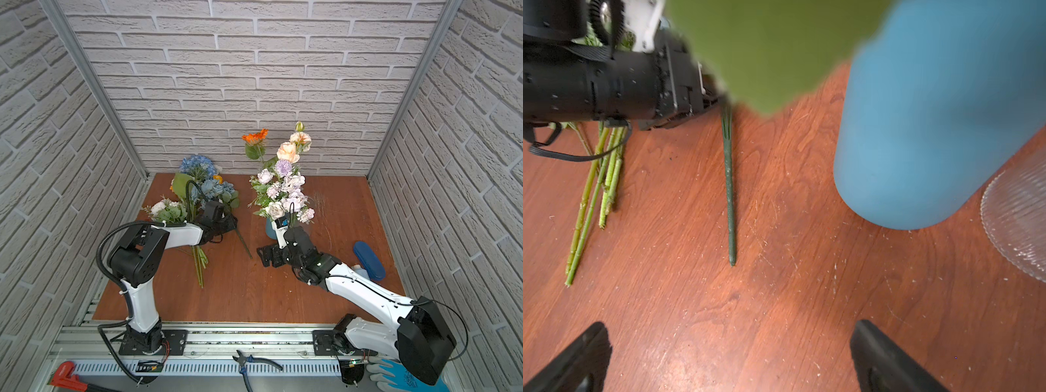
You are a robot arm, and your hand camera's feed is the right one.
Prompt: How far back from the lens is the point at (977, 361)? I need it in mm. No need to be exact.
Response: 205 millimetres

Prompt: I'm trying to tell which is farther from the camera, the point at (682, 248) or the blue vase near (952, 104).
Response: the point at (682, 248)

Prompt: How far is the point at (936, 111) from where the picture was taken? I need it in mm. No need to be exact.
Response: 117 millimetres

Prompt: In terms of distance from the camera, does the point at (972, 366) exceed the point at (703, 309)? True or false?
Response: false

